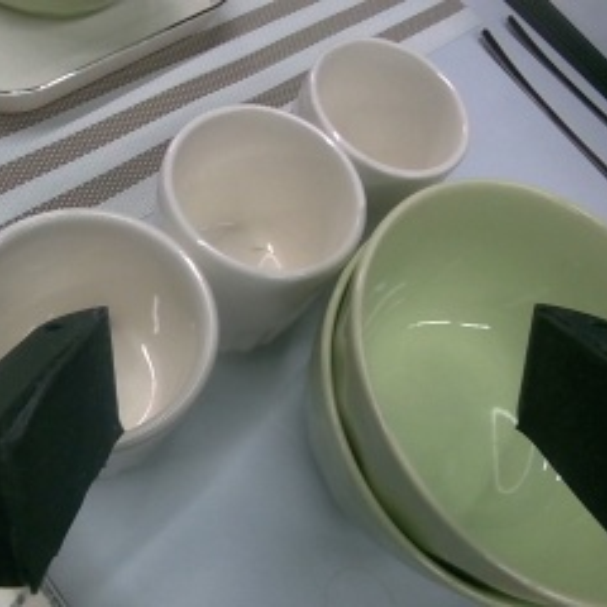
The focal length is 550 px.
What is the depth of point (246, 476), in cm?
19.5
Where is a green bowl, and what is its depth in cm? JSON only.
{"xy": [486, 246], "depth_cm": 19.0}
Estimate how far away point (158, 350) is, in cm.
18.6
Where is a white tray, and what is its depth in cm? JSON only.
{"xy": [13, 56], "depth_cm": 23.3}
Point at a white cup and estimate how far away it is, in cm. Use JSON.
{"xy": [259, 190], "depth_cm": 20.5}
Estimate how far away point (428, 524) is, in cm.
12.5
